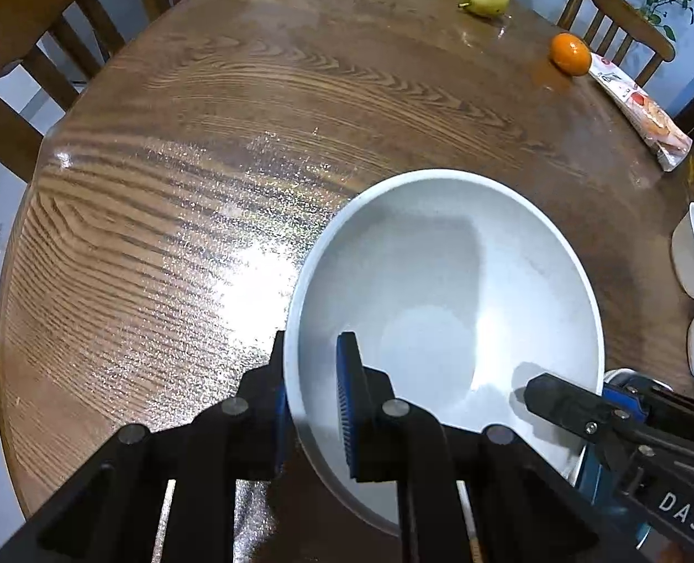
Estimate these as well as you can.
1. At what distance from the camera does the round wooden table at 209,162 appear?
around 17.5 cm
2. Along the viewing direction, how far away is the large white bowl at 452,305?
around 16.2 cm
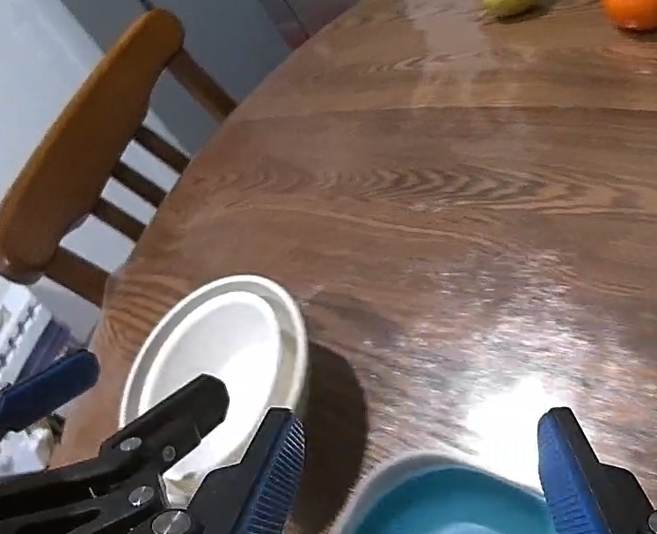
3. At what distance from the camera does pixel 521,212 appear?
around 32.2 cm
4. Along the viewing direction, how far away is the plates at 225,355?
around 33.8 cm
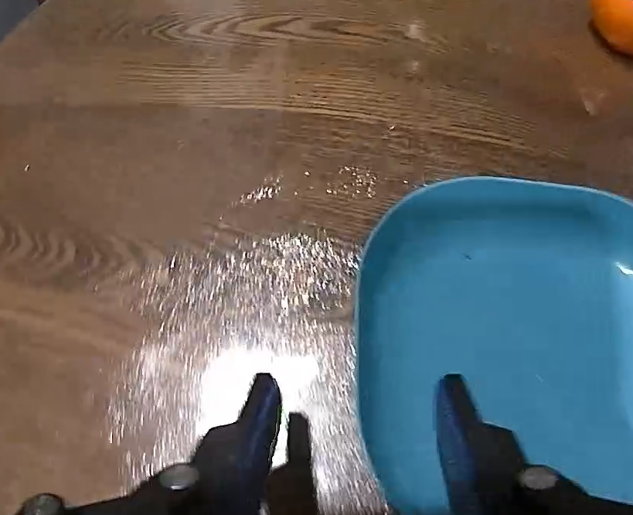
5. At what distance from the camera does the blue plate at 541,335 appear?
around 14.9 cm
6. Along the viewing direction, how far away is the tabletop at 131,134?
around 20.9 cm
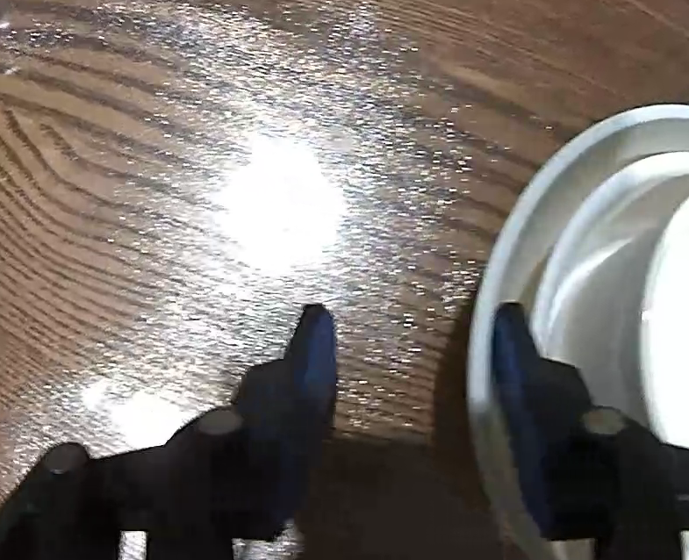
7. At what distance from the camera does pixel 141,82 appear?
around 17.1 cm
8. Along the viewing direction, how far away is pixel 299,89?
around 17.4 cm
